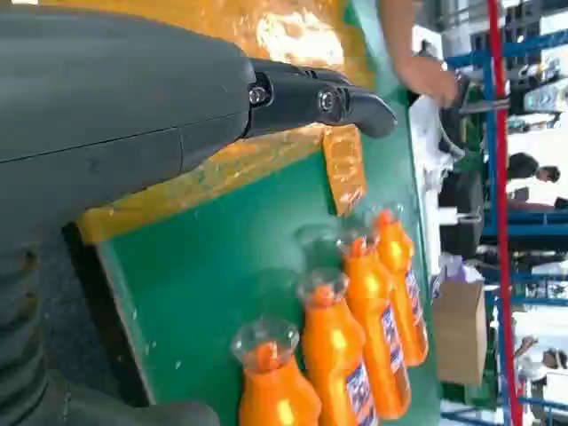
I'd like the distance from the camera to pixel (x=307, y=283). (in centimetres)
43.4 cm
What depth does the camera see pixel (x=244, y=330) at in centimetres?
36.1 cm
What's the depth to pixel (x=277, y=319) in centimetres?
37.9 cm
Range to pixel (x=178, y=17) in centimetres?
33.1 cm
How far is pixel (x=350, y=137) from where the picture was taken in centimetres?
57.4 cm
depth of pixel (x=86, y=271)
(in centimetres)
25.7 cm
